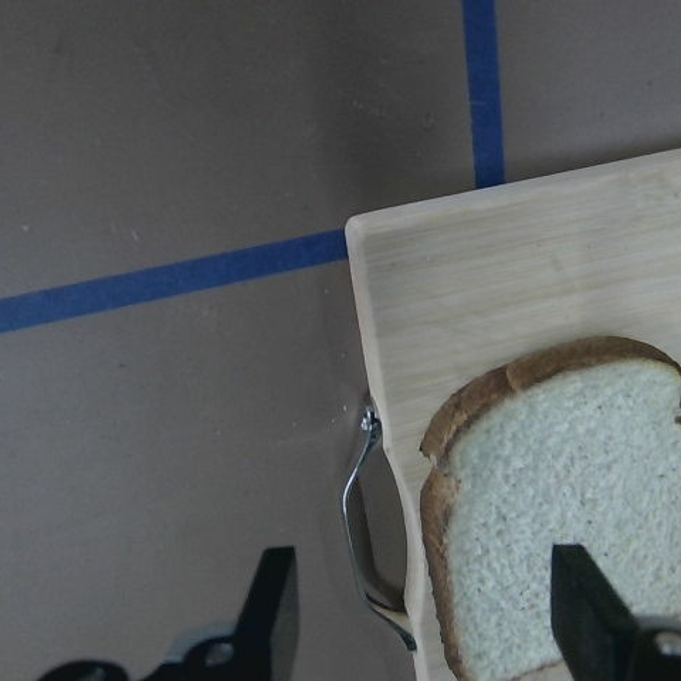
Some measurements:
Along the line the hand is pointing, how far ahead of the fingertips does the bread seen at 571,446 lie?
0.069m.

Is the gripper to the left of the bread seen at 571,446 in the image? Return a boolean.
True

